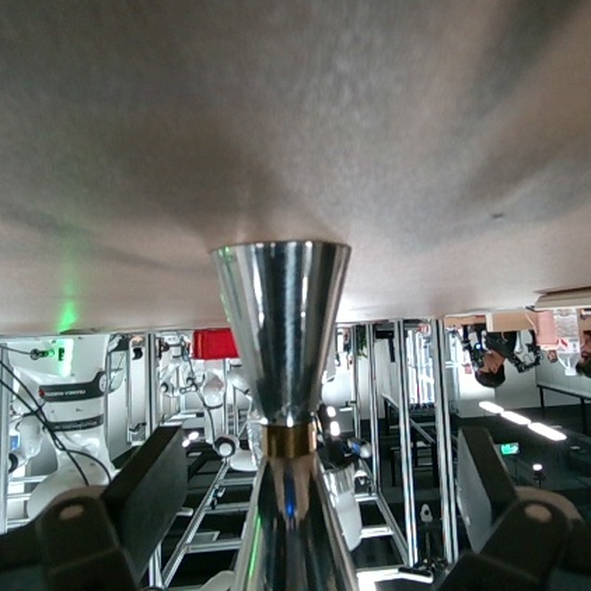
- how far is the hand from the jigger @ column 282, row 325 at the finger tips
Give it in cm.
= 5.1
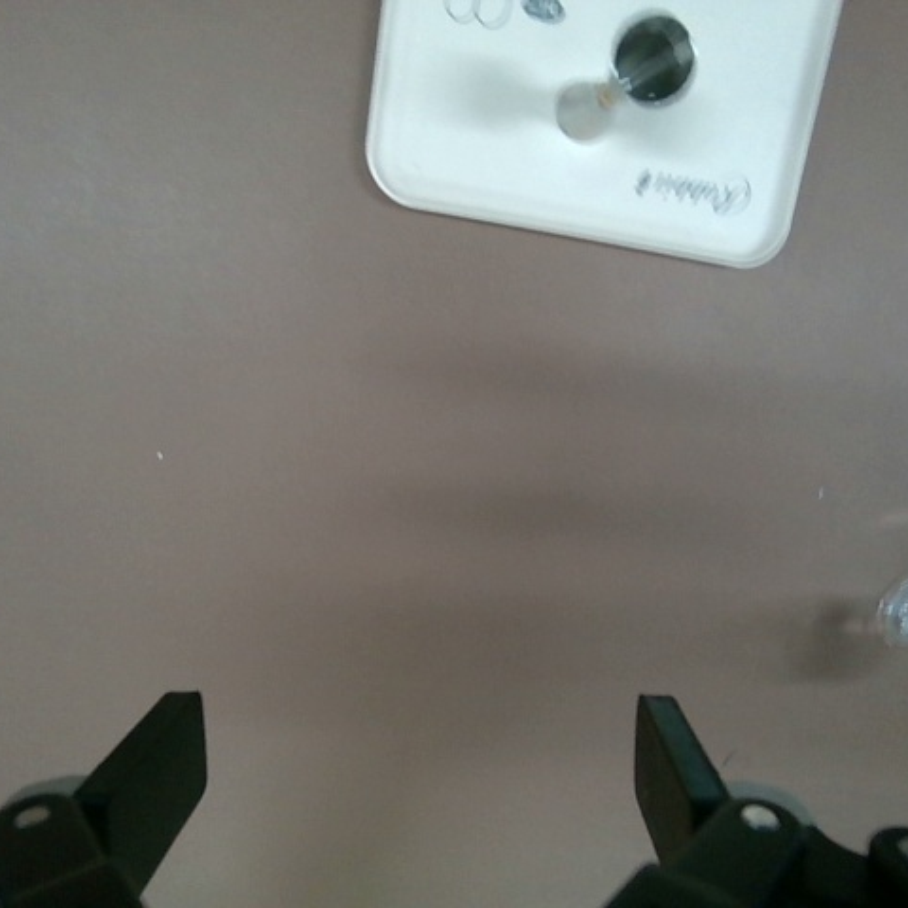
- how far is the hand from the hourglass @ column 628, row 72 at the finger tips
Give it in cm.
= 36.4
